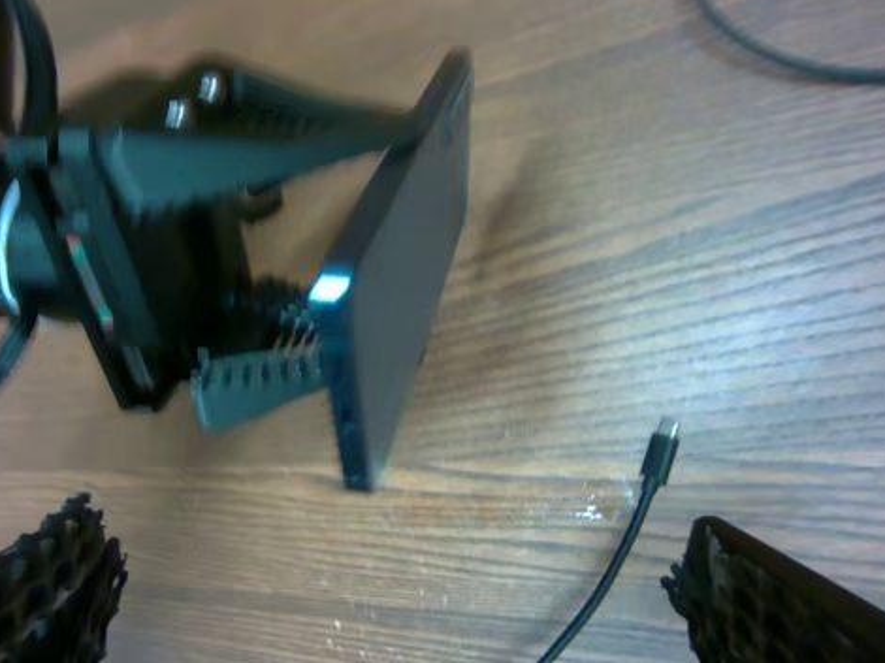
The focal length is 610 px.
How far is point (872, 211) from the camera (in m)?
0.26
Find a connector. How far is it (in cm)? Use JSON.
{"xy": [663, 443], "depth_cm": 27.1}
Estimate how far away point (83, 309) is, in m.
0.18
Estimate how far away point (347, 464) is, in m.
0.15
